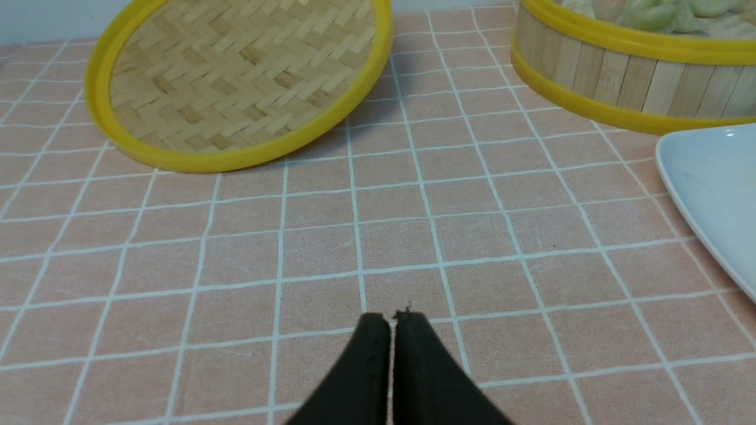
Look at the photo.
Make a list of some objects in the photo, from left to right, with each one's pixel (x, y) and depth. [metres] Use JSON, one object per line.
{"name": "yellow bamboo steamer basket", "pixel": [180, 85], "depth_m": 0.420}
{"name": "yellow bamboo steamer basket", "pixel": [611, 74], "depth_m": 0.386}
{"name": "white plate", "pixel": [709, 174], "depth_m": 0.344}

